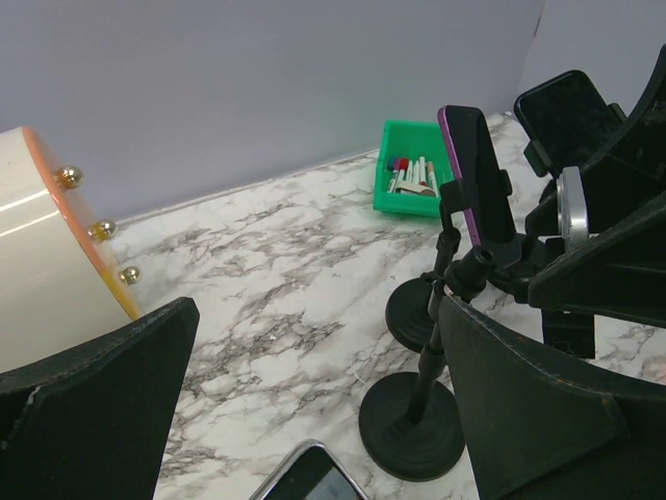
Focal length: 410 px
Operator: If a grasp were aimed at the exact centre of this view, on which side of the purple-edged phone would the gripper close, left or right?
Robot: left
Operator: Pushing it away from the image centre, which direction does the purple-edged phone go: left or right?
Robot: right
